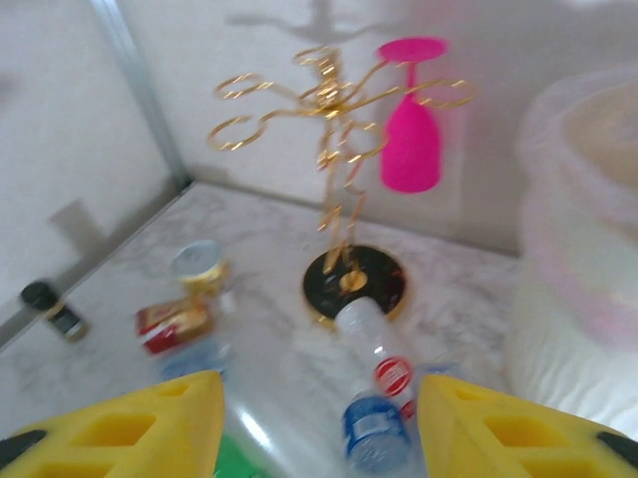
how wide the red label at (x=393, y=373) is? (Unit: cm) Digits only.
4.2
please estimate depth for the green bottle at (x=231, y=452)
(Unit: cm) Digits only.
39.3
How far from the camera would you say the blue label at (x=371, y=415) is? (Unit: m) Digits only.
0.382
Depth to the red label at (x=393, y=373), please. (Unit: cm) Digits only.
42.3
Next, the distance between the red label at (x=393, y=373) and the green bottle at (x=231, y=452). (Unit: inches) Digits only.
7.3
